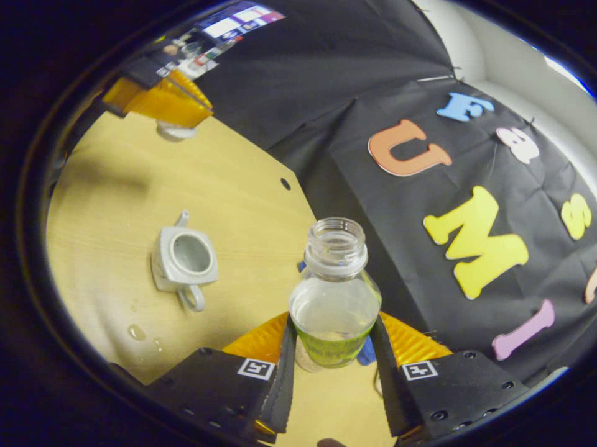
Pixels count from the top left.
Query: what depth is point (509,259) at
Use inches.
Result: 14.9
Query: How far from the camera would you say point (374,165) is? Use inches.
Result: 31.4
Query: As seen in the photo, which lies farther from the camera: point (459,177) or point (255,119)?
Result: point (255,119)
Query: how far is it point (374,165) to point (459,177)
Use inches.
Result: 15.0
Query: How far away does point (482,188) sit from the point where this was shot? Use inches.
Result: 20.4
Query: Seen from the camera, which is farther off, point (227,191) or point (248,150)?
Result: point (248,150)
